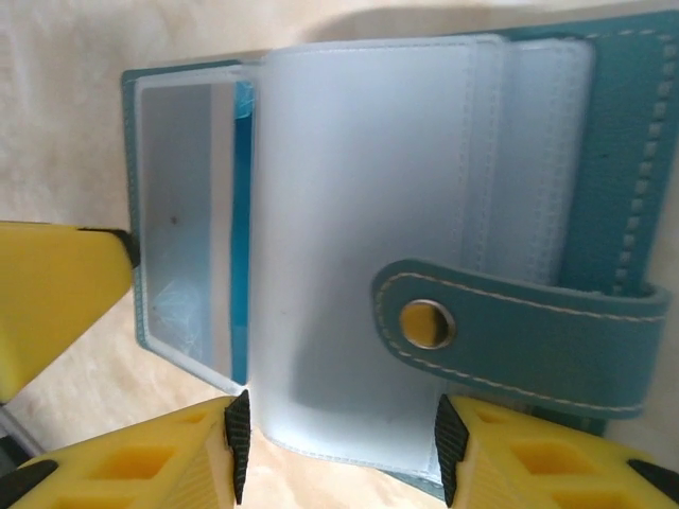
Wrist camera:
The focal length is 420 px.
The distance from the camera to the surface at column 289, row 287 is 97 mm.
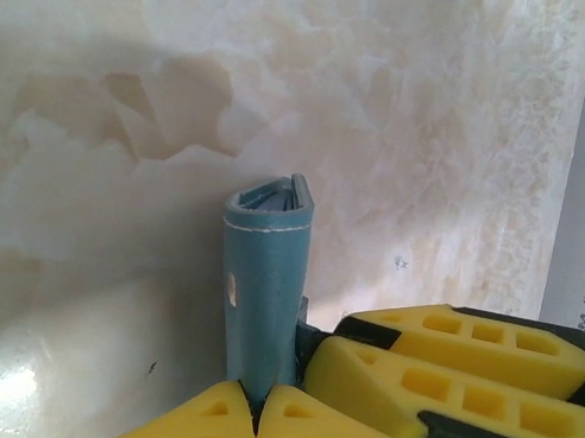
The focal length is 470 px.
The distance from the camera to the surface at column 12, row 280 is 94 mm.
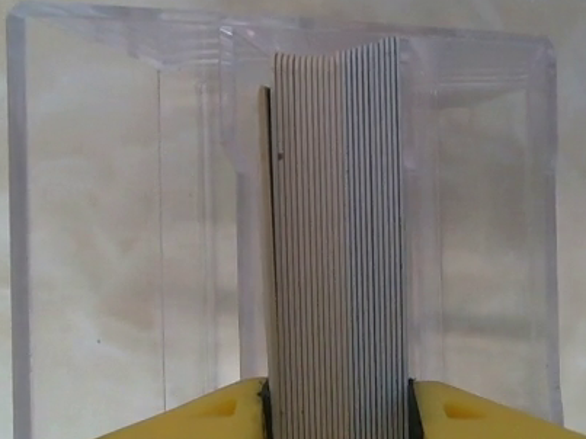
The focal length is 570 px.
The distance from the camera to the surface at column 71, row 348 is 158 mm.
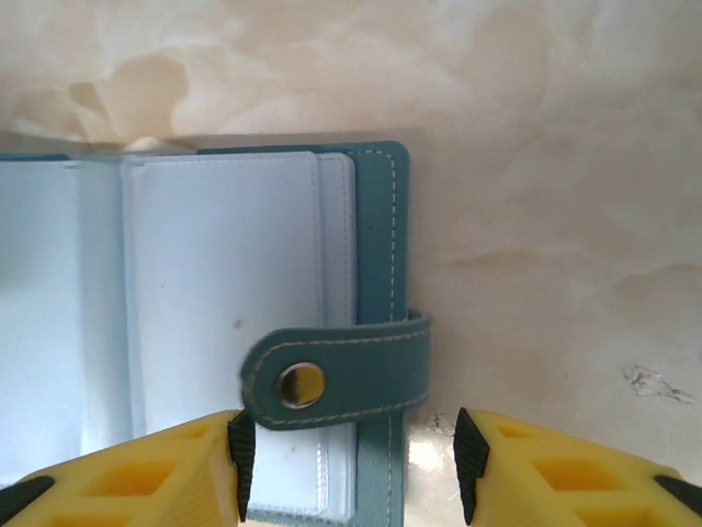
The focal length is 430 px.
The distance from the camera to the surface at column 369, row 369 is 97 mm.
